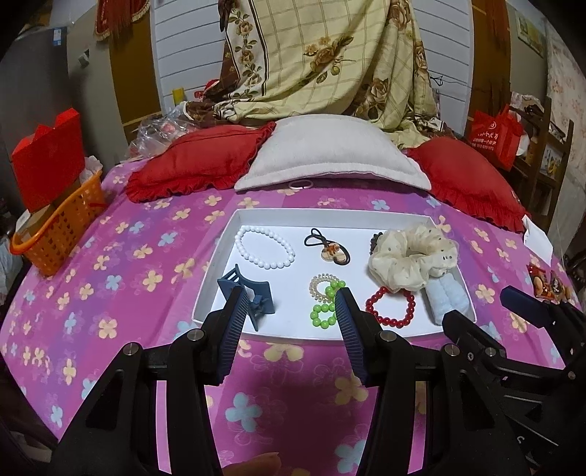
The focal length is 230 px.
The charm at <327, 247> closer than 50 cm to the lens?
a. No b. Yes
b.

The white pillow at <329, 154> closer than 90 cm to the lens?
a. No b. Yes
b.

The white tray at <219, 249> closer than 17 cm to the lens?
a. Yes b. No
b.

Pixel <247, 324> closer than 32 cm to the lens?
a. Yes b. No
a.

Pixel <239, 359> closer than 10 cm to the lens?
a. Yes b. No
b.

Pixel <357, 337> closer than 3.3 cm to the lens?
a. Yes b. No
b.

